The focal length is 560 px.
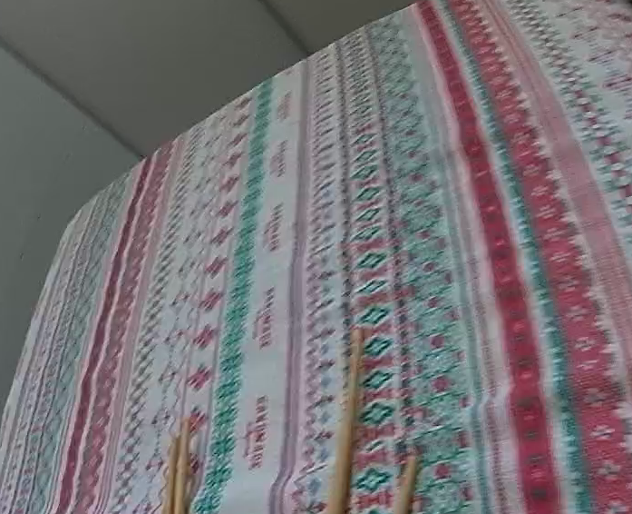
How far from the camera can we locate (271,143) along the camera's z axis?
437 mm

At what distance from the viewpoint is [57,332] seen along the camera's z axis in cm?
48.3

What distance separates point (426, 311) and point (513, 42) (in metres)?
0.211

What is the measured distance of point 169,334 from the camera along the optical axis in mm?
370

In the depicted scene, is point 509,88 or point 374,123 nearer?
point 509,88

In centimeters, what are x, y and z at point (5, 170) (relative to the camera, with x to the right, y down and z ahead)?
(-49.2, -16.7, 80.4)

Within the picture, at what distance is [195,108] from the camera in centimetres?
101.3

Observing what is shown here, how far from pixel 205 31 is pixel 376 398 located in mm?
818

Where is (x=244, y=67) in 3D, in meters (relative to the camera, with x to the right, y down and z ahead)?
(-0.122, -0.339, 0.946)

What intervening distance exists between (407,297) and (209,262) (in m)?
0.168

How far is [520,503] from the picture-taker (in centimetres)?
17.7

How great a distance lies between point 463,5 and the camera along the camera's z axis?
408 millimetres

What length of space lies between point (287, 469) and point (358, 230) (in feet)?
0.461

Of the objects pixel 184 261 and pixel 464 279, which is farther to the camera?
pixel 184 261

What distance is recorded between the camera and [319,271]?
0.316m

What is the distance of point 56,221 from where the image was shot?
2.829ft

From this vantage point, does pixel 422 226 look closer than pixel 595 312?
No

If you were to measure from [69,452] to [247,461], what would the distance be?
181mm

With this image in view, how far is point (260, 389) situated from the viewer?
0.956ft

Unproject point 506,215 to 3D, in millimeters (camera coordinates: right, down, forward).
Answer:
(93, -23, 265)

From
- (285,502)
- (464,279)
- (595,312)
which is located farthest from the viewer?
(464,279)

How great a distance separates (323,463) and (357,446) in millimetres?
19

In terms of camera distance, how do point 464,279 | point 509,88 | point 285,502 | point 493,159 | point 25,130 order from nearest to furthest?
point 285,502
point 464,279
point 493,159
point 509,88
point 25,130
